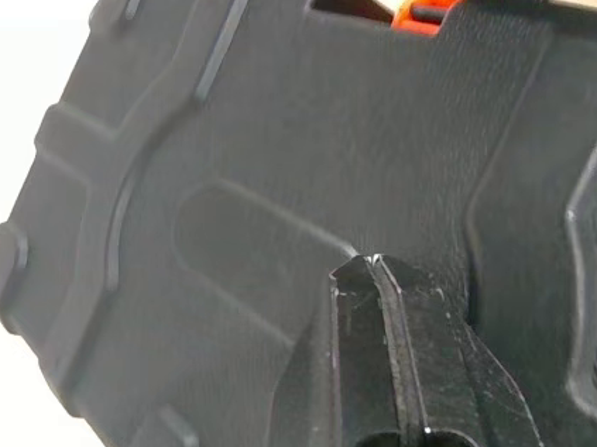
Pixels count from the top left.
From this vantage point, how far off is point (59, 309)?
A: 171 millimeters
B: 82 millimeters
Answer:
A
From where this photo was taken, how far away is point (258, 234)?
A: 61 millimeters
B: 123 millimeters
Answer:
B
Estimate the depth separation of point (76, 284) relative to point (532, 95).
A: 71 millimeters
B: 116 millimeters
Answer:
A
